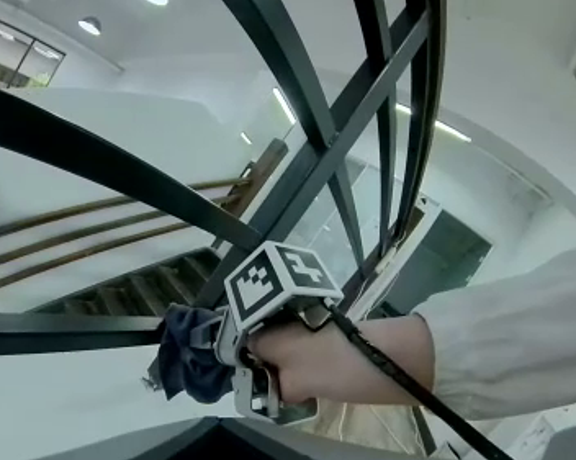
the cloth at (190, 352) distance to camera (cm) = 27.2
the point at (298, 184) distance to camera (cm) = 35.9
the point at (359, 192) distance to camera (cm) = 414.8
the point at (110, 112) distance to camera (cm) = 124.4
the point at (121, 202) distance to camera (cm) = 148.6
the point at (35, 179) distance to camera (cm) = 98.5
